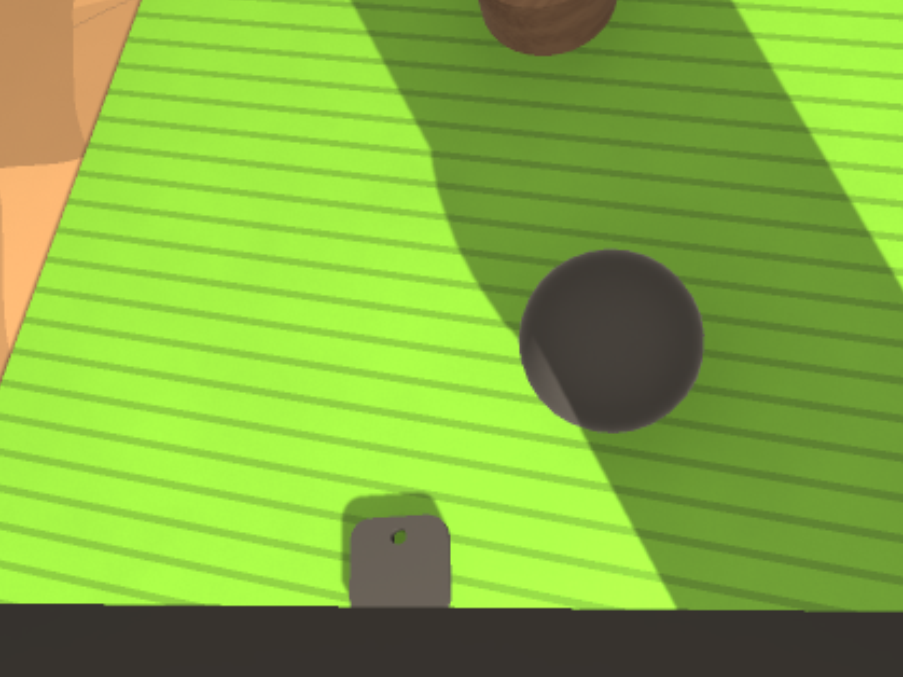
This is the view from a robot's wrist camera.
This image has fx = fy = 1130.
The sideways and vertical offset from the gripper's axis to the key at (x=401, y=563) is 1.1 cm to the left and 10.0 cm down.
The along-axis distance from the fingertips to the key at (x=401, y=563) works out to 11.9 cm.
To be in line with the ball at (x=610, y=341), the fingertips should slide 3.5 cm to the right.
To bring the tool in line with pixel (x=684, y=126), nudge it right.
